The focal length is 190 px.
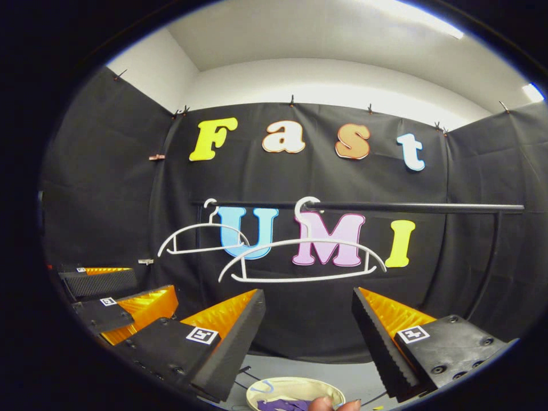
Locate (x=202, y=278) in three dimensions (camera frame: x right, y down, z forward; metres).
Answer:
(-0.423, 0.459, 0.914)

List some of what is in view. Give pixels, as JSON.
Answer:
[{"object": "clothes", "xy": [278, 405]}]

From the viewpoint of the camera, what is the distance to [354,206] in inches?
11.72

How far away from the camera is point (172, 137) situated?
1.01 metres

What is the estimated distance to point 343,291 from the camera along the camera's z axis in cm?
80.4

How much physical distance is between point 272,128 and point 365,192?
63.8 cm

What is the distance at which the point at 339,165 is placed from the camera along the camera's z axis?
2.854 feet

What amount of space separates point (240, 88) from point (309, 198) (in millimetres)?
1266

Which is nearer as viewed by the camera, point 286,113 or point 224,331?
point 224,331

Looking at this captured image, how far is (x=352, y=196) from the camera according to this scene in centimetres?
84.5

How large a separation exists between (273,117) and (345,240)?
2.831 feet

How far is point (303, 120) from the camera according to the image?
928 millimetres

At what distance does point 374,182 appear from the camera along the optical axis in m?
0.84

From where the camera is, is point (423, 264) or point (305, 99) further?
point (305, 99)

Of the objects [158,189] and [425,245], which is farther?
[158,189]

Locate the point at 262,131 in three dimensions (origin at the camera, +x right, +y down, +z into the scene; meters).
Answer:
(-0.077, -0.468, 0.946)

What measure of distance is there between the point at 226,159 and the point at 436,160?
4.216ft

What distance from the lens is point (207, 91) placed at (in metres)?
1.12
